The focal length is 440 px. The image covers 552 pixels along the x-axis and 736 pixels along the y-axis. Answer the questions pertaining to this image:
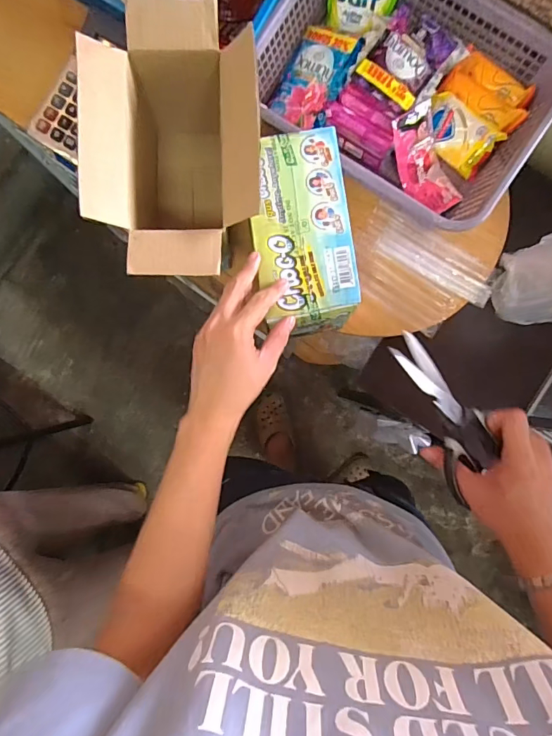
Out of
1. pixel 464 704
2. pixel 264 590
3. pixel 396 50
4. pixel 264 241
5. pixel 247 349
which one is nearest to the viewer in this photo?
pixel 464 704

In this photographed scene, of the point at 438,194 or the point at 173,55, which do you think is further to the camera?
the point at 438,194

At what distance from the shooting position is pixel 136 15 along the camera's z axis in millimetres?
476

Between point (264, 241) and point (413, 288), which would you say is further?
point (413, 288)

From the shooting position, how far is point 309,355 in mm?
1275

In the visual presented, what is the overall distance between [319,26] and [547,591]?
2.303 ft

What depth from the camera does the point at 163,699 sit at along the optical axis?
25.7 centimetres

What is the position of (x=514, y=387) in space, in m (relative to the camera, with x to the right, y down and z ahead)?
(0.377, 0.031, 0.704)

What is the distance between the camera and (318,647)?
0.314 m

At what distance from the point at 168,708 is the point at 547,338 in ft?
2.144

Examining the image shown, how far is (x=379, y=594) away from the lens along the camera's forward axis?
0.373 metres

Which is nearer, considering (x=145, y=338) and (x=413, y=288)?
(x=413, y=288)

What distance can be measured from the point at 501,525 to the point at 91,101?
577 mm

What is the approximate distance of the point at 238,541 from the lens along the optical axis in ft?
1.599

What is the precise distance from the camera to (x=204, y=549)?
14.98 inches

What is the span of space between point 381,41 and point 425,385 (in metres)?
0.448

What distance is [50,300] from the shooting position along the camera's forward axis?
134.2cm

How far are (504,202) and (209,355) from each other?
0.460 m

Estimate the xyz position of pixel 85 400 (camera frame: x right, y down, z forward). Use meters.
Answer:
(-0.590, 0.102, 1.347)

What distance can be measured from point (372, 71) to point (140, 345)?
3.252 feet

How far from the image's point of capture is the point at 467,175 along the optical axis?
0.601 m

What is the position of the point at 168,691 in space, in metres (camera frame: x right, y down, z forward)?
(-0.066, 0.198, 0.262)

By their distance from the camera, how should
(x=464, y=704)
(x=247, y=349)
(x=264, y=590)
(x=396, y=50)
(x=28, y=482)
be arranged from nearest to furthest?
1. (x=464, y=704)
2. (x=264, y=590)
3. (x=247, y=349)
4. (x=396, y=50)
5. (x=28, y=482)
